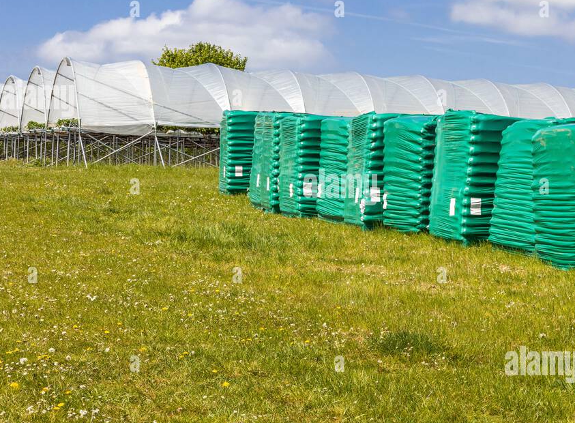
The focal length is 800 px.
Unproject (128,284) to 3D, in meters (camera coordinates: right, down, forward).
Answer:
(-1.92, 0.88, 9.83)

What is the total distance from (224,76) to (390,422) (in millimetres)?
34545

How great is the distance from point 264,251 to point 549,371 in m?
6.53

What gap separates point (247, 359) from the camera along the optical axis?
689 centimetres

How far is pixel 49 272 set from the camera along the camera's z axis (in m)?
10.5

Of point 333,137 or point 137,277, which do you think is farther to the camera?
point 333,137

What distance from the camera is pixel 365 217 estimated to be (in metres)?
14.2

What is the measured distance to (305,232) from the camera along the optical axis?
45.9 feet

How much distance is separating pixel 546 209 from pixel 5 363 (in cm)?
738

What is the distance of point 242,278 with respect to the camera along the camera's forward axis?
10.4 metres

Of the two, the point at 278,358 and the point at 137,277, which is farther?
the point at 137,277

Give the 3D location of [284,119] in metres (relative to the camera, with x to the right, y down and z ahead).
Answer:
(-0.05, -2.00, 17.34)

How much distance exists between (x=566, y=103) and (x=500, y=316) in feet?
137

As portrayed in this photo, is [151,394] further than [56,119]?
No

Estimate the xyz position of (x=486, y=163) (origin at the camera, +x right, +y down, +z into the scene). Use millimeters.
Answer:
(3138, -759, 12413)

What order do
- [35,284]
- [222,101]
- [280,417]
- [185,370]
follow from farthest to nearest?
1. [222,101]
2. [35,284]
3. [185,370]
4. [280,417]

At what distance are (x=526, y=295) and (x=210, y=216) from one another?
26.7ft

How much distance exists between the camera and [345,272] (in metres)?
10.8

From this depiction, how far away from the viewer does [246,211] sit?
57.7 ft

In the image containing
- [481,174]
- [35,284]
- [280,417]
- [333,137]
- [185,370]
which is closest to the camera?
[280,417]

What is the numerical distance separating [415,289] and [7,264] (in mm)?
5527

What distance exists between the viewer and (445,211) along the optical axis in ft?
42.2

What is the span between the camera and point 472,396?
19.3ft
